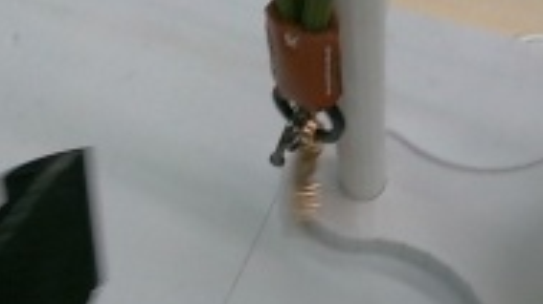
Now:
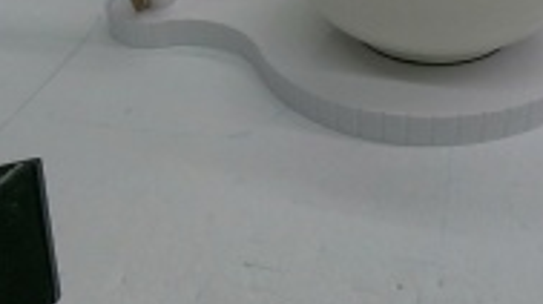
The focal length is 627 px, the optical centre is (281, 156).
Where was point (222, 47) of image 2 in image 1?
[442, 280]
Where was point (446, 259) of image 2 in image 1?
out of view
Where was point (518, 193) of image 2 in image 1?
out of view
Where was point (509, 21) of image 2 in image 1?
out of view
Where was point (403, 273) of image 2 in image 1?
out of view
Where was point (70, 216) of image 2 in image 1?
out of view
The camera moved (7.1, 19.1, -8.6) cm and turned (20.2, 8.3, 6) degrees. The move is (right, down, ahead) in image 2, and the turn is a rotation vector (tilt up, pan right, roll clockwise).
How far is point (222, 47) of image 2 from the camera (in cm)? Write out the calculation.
Same point in image 1: (442, 280)
Lens distortion: small
With the camera's turn undone = (442, 280) rotated by (-20.2, -8.3, -6) degrees = (389, 514)
Disparity in y = 514 - 47 = 467 px
Pixels from centre = 514 - 156 = 358 px
Depth = (focal length * move down - pixels from centre * move ahead) / disparity = (627 * 19.1 - 358 * (-8.6)) / 467 = (11975.7 - (-3078.8)) / 467 = 15054.5 / 467 = 32.2 cm
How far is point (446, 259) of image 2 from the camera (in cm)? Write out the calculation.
Same point in image 1: out of view, so can't triangulate
Depth by eye ≈ 21.1 cm
